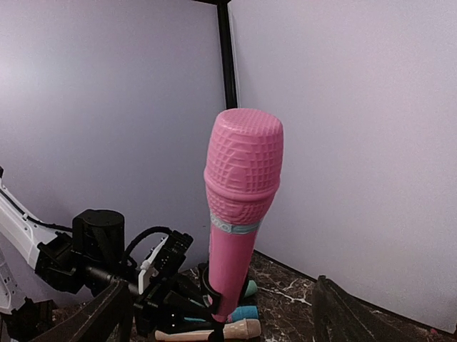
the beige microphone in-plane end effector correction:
right 48 millimetres; down 400 millimetres
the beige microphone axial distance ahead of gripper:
191 millimetres
